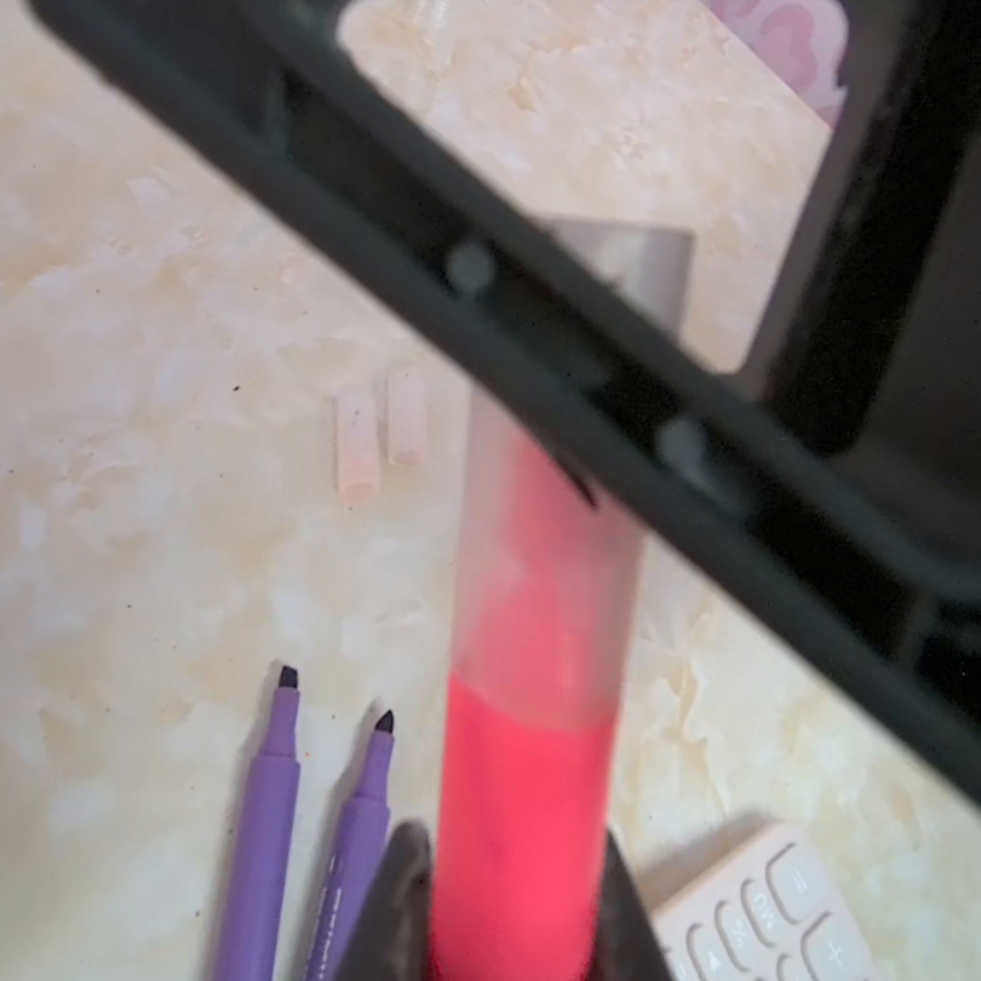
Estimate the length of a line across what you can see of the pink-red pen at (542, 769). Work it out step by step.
Physical span ≈ 1.4 cm
Endpoints: (443, 761), (609, 775)
Span in pixels = √((609 − 443)² + (775 − 761)²) = 167 px
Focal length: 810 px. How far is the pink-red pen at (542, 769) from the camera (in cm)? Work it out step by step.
Depth = focal length × physical span / span in pixels = 810 × 1.4 / 167 = 6.8 cm
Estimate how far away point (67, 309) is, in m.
0.30
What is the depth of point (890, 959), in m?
0.29
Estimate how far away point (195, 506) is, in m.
0.28
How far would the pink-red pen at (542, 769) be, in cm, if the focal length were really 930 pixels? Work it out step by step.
Depth = focal length × physical span / span in pixels = 930 × 1.4 / 167 = 7.8 cm
